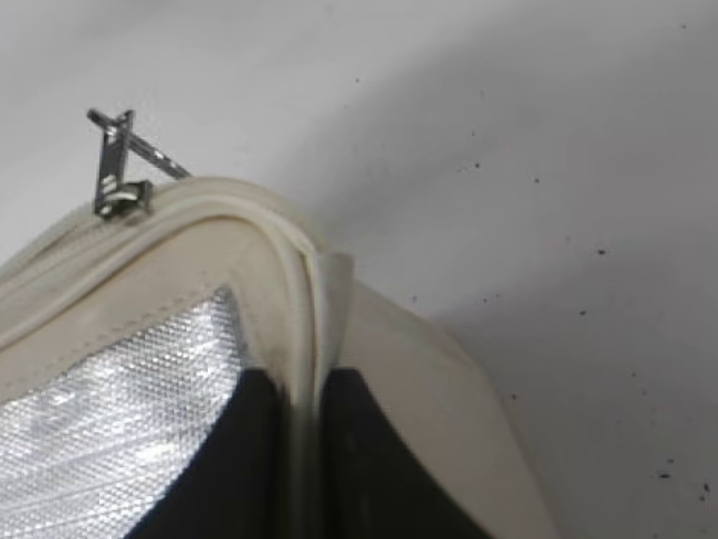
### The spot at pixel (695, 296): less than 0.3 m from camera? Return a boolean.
true

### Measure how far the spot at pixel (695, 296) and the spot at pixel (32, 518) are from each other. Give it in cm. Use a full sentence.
The direct distance between the spot at pixel (695, 296) and the spot at pixel (32, 518) works out to 18.3 cm.

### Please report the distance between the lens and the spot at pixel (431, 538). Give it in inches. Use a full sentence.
Measured from the camera, the spot at pixel (431, 538) is 2.9 in away.

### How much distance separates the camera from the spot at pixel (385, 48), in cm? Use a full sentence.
From the viewpoint of this photo, the spot at pixel (385, 48) is 28.6 cm away.

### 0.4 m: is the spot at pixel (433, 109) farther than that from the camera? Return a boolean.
false

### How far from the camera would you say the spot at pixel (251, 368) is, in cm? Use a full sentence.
The camera is separated from the spot at pixel (251, 368) by 11.5 cm.

